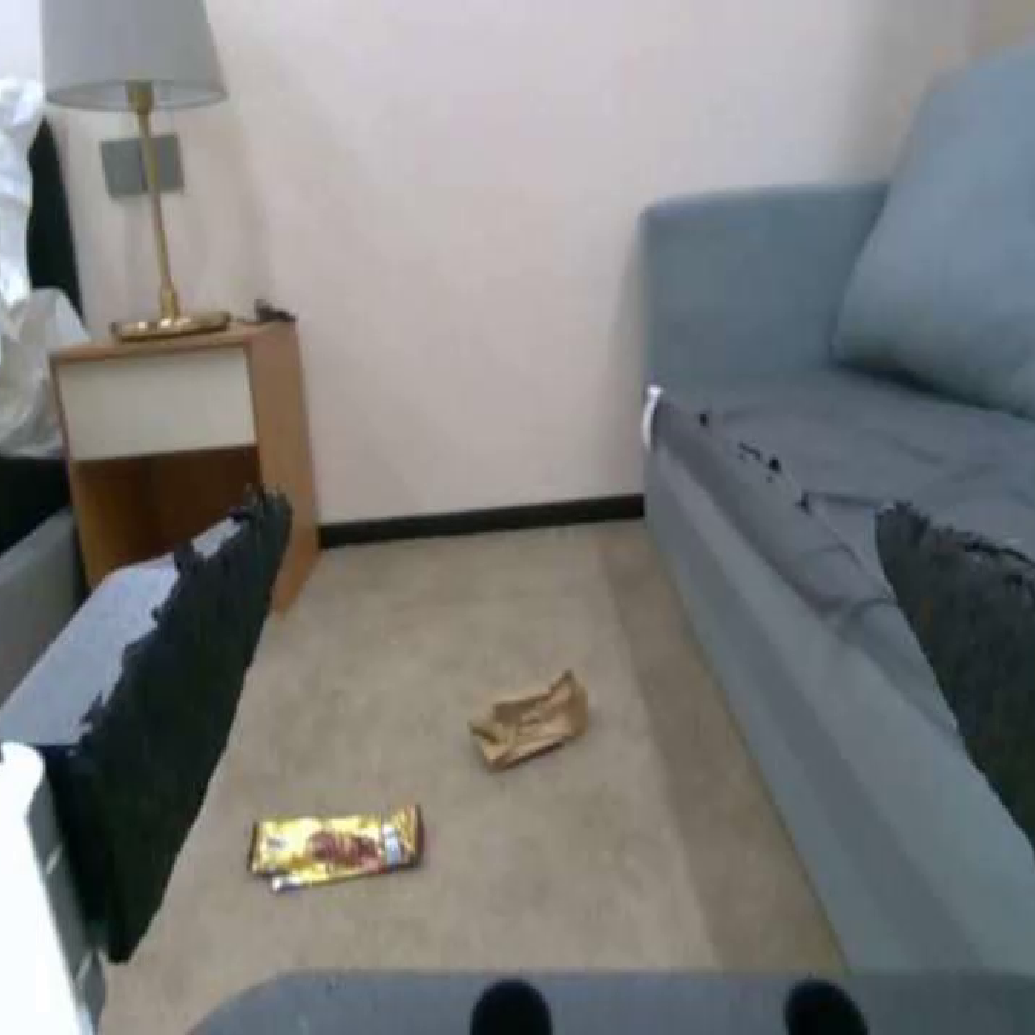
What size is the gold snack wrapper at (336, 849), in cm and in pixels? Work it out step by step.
Real span ≈ 20.6 cm
Edge pixels: (251, 858), (421, 841)
Span in the image = √((421 − 251)² + (858 − 841)²) = 171 px
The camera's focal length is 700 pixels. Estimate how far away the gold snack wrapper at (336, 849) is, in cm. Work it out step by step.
Distance = focal length × real span ÷ span in the image = 700 × 20.6 ÷ 171 = 84.3 cm
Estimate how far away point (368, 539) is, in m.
1.76
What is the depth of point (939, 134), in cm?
124.8
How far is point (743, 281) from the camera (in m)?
1.49
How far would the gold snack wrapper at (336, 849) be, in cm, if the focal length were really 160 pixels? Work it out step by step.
Distance = focal length × real span ÷ span in the image = 160 × 20.6 ÷ 171 = 19.3 cm
